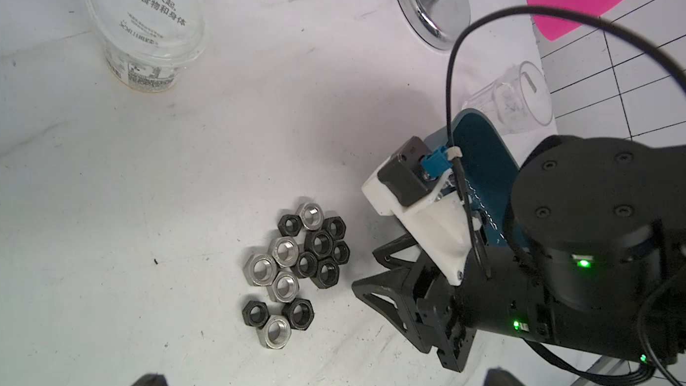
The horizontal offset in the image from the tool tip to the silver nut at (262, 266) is 4.4 centimetres left.
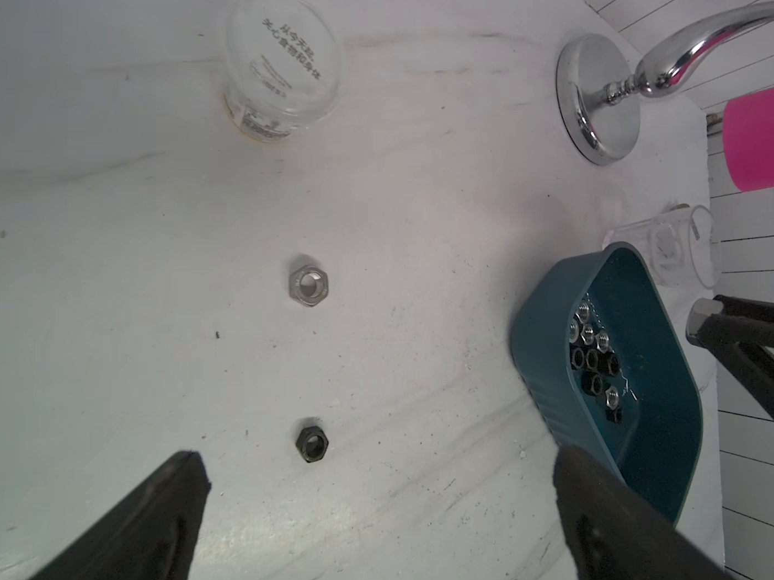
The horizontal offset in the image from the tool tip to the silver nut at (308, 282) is 4.1 centimetres left.
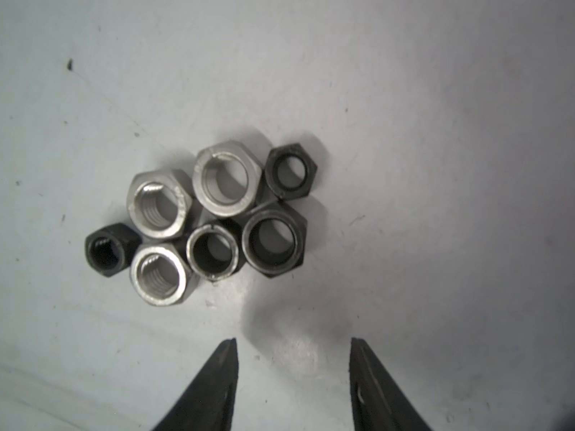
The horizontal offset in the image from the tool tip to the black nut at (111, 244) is 7.8 centimetres left.
